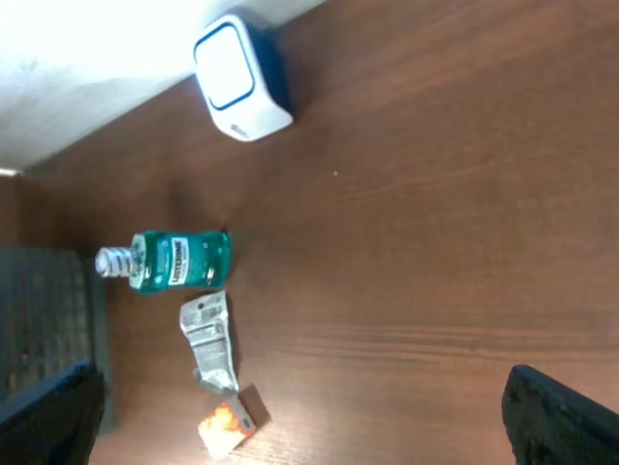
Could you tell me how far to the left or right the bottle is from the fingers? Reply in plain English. Should be 16.0 cm to the left.
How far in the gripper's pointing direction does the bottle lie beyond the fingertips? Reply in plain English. Around 36.6 cm to go.
